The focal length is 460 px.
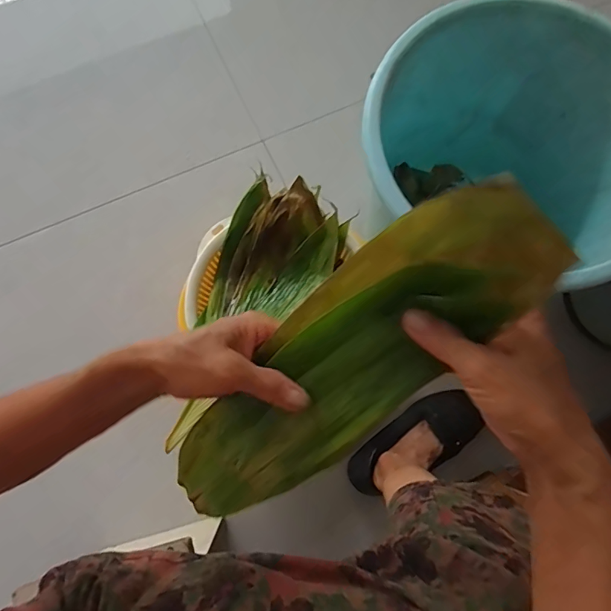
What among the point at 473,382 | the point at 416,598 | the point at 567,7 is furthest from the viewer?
the point at 567,7

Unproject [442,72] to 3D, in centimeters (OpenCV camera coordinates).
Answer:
(17.6, -29.8, 58.7)

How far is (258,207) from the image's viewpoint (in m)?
0.661

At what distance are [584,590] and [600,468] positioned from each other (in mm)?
57

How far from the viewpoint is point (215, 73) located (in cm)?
107.8

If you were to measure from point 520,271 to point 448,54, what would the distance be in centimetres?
44.9

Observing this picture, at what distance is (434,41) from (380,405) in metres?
0.450

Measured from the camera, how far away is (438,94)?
0.621m

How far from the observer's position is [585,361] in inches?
31.56

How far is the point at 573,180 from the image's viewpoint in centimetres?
64.1

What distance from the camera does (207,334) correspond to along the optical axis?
1.014 feet

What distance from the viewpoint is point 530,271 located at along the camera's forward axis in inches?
8.55

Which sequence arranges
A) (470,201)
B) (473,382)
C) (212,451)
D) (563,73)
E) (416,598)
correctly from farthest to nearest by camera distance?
(563,73) > (212,451) > (416,598) > (473,382) > (470,201)

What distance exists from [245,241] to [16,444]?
422 millimetres

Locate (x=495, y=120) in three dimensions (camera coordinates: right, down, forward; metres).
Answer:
(0.281, -0.273, 0.675)

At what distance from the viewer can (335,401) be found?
31.0cm

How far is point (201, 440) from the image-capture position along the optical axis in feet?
1.205

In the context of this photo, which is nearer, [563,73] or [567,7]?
[567,7]

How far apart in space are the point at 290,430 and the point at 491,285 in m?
0.170

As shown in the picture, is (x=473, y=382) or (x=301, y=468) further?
(x=301, y=468)

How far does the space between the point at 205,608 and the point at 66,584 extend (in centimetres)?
12.5

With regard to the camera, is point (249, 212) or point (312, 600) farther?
point (249, 212)

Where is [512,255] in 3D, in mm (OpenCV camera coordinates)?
(98, -24, 217)
